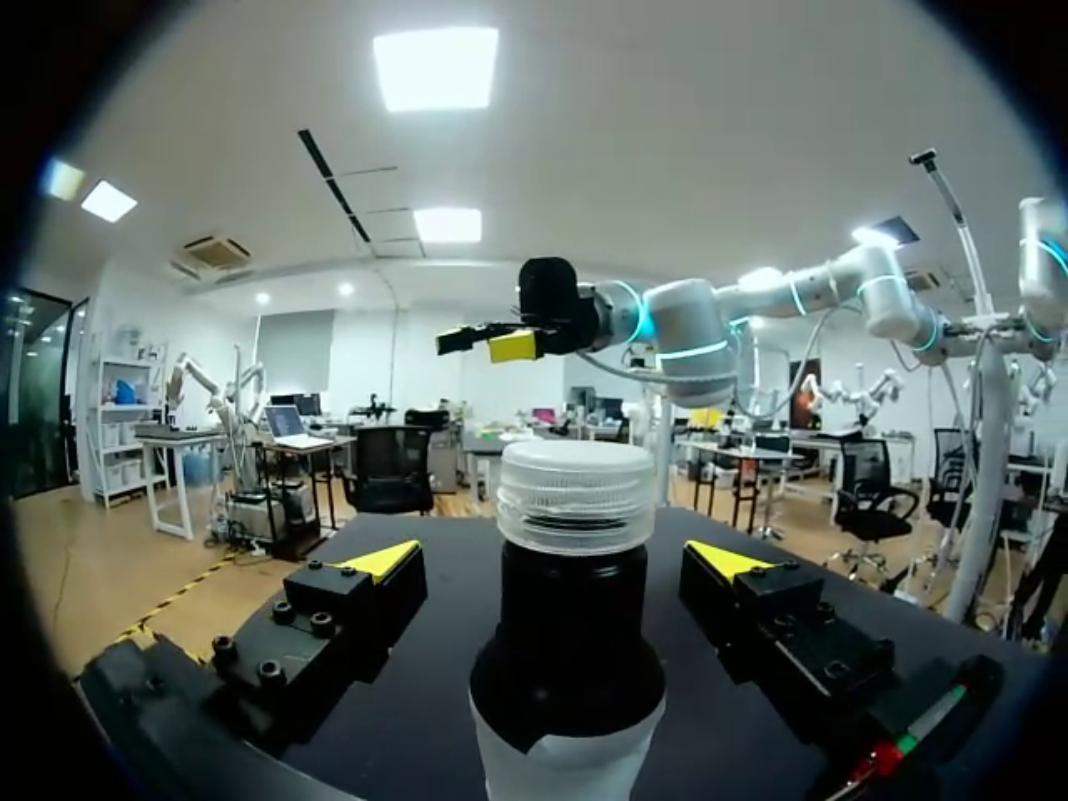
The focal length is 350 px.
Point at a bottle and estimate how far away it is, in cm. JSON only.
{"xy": [569, 676], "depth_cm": 6.9}
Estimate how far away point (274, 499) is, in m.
1.701
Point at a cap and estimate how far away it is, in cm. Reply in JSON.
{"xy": [573, 499], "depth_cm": 7.2}
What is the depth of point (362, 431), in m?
1.626
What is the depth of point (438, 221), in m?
2.273
